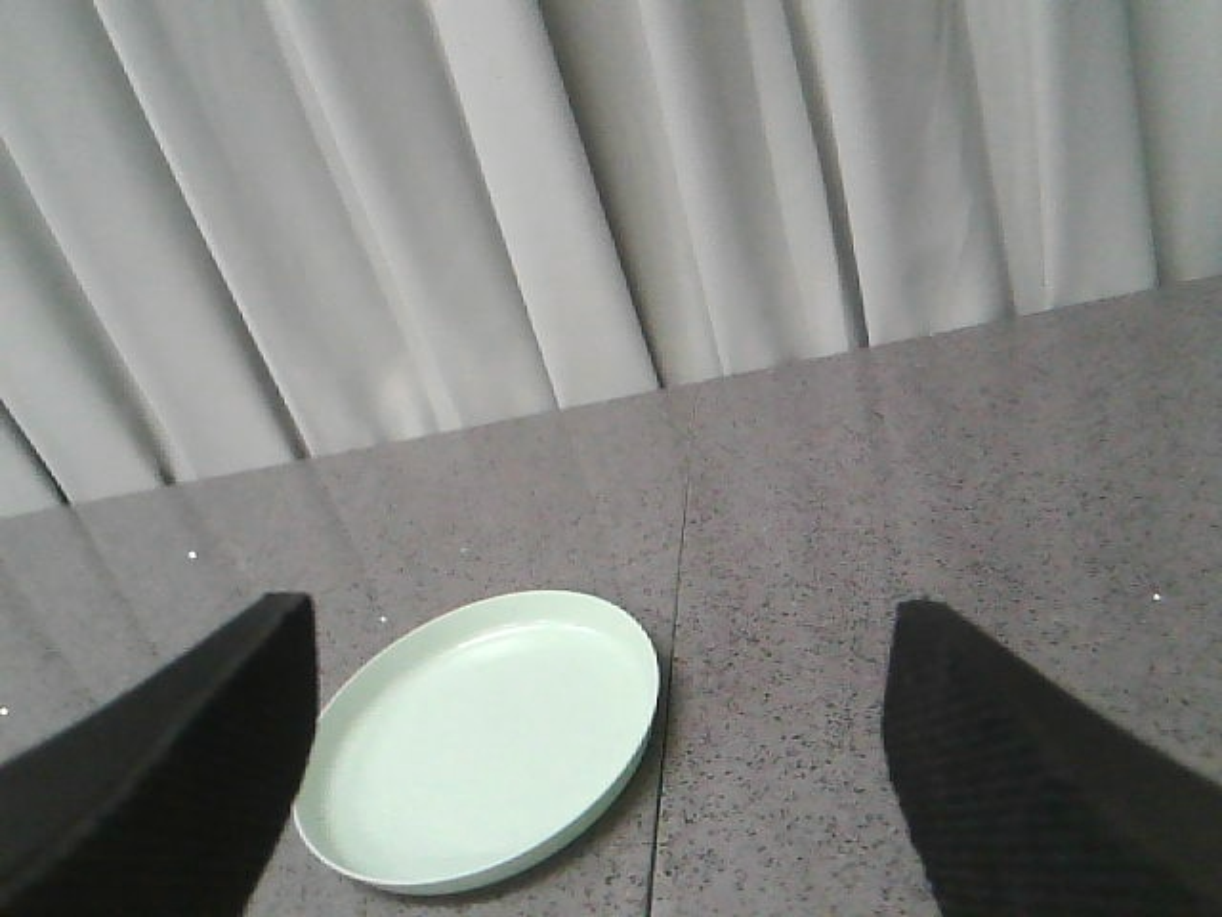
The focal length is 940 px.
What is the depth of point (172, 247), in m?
0.799
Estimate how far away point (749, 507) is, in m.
0.595
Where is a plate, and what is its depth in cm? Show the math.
Position in the image: (476, 744)
Endpoints: (300, 834), (655, 656)
Apparent span = sqrt((655 - 300)^2 + (834 - 656)^2) = 397 px
Real span: about 18.2 cm
Distance from the camera = focal length * real span / apparent span = 940 * 18.2 / 397 = 43.1 cm
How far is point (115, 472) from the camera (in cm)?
91.0
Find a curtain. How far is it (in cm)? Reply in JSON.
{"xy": [573, 209], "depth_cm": 72.6}
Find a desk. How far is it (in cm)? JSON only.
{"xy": [993, 442], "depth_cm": 58.6}
